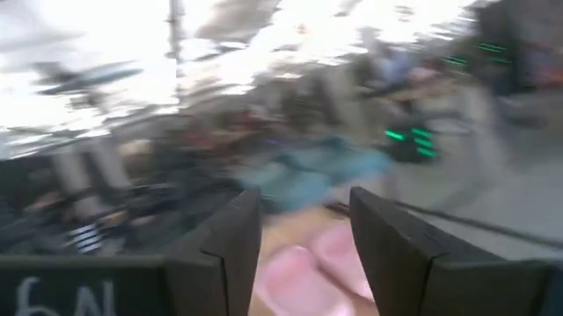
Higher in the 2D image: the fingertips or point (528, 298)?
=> the fingertips
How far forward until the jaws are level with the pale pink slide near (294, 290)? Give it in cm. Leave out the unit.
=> 26.3
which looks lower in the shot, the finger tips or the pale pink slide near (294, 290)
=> the pale pink slide near (294, 290)
